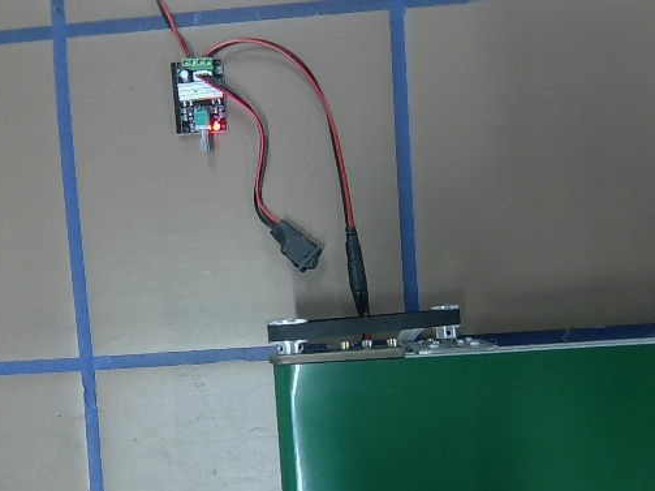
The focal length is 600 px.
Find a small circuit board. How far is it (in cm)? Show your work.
Location: (201, 111)
Opposite edges: (195, 59), (202, 133)
Span in the image = √((202 − 195)² + (133 − 59)²) = 74 px
Actual span ≈ 5.0 cm
Depth = focal length × actual span / span in the image = 600 × 5.0 / 74 = 40.5 cm
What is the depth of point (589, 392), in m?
0.354
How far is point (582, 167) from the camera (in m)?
0.416
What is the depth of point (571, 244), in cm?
41.9
